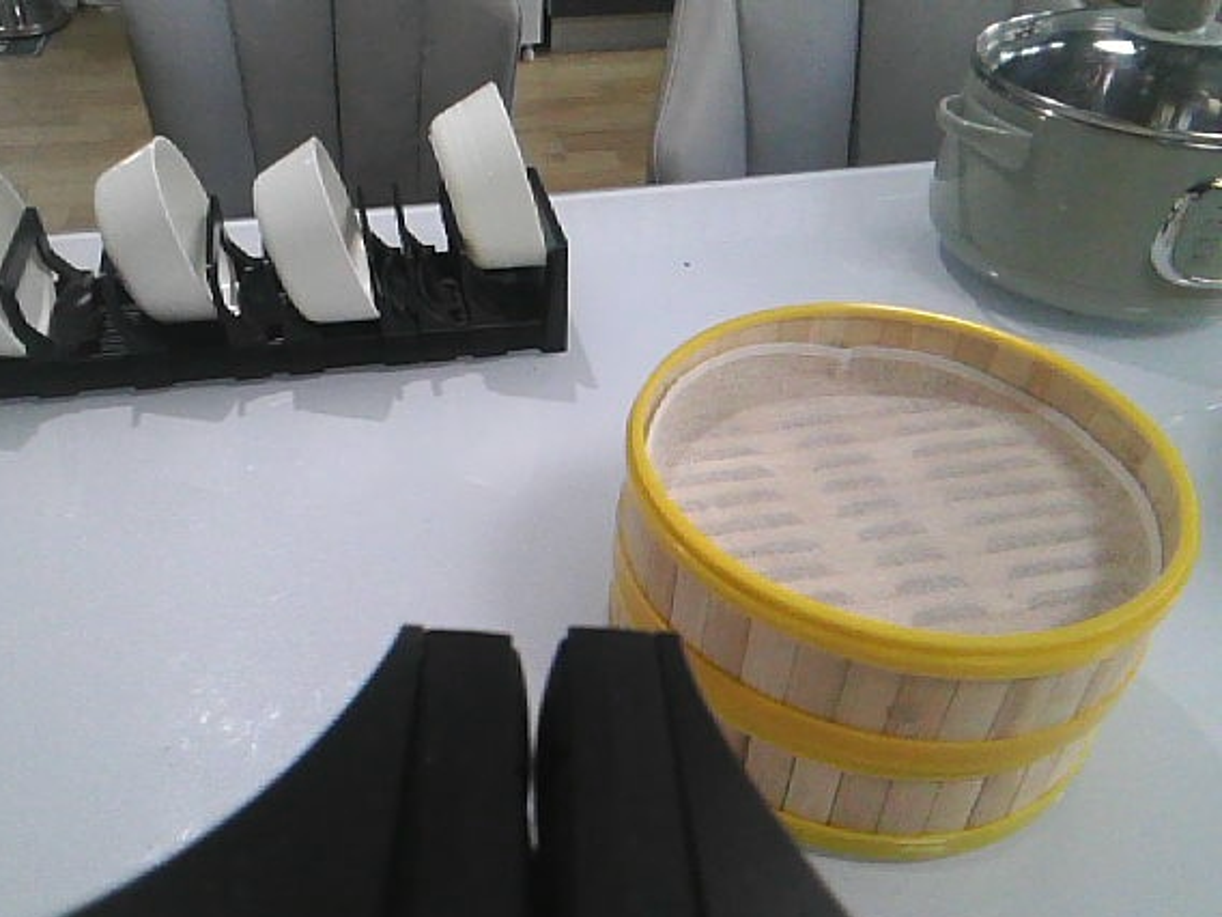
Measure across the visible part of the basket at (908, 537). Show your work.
Physical span ≈ 20.5 cm
Edges: (628, 428), (1114, 701)
Span in pixels = √((1114 - 628)² + (701 - 428)²) = 557 px
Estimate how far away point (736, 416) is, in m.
0.496
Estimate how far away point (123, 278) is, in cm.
64.0
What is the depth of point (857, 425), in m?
0.497
